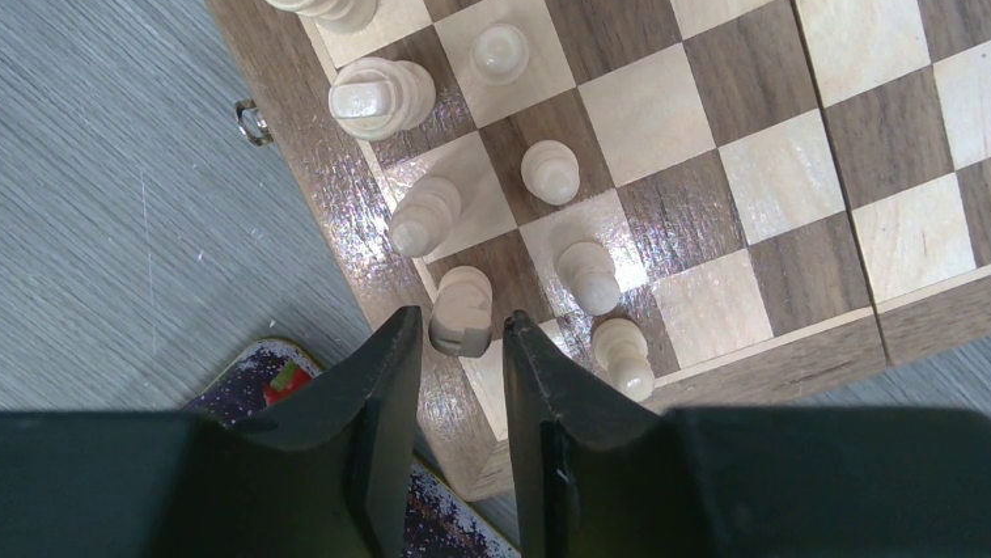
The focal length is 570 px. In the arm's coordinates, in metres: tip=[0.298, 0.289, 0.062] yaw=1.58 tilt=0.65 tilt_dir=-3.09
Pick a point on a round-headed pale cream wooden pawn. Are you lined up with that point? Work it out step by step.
Round-headed pale cream wooden pawn: at (617, 335)
Going straight down, the gripper lands at: (458, 319)
Gap right in the picture ~ 0.046 m
Gap up in the picture ~ -0.010 m
Picture right, in the arm's axes = (cos(yaw), sin(yaw)) = (cos(1.58), sin(1.58)) = (-0.009, 1.000)
Picture up, in the arm's axes = (-sin(yaw), cos(yaw)) = (-1.000, -0.009)
Move = gap right * picture right + gap up * picture up = 0.046 * (-0.009, 1.000) + (-0.010) * (-1.000, -0.009) = (0.010, 0.046) m
Goal = tip + move = (0.298, 0.289) + (0.010, 0.046) = (0.308, 0.335) m
Distance to move = sqrt(0.010**2 + 0.046**2) = 0.047 m
Lined up (within 0.02 m)? 0.047 >= 0.02, so no
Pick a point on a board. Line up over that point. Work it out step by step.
Board: at (763, 60)
Going straight down, the gripper lands at: (458, 319)
Gap right in the picture ~ 0.082 m
Gap up in the picture ~ 0.067 m
Picture right, in the arm's axes = (cos(yaw), sin(yaw)) = (cos(1.58), sin(1.58)) = (-0.009, 1.000)
Picture up, in the arm's axes = (-sin(yaw), cos(yaw)) = (-1.000, -0.009)
Move = gap right * picture right + gap up * picture up = 0.082 * (-0.009, 1.000) + 0.067 * (-1.000, -0.009) = (-0.068, 0.081) m
Goal = tip + move = (0.298, 0.289) + (-0.068, 0.081) = (0.230, 0.370) m
Distance to move = sqrt((-0.068)**2 + 0.081**2) = 0.106 m
Lined up to begin with (within 0.02 m)? 0.106 >= 0.02, so no
